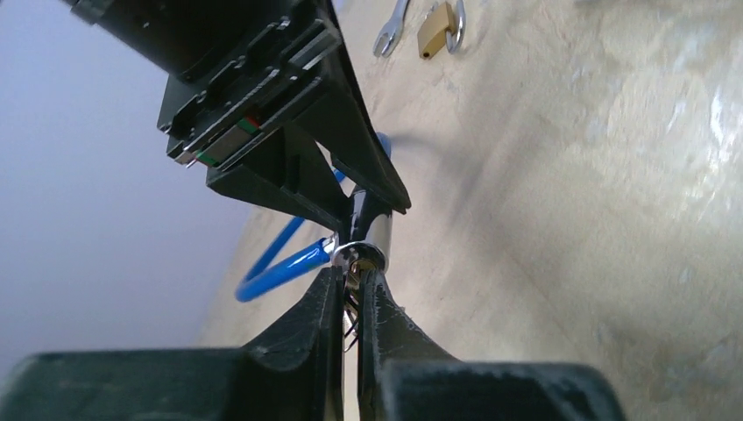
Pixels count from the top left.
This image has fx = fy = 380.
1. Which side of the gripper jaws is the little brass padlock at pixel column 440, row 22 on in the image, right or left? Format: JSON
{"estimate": "right"}
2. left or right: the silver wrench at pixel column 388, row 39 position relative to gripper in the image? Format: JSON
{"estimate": "right"}
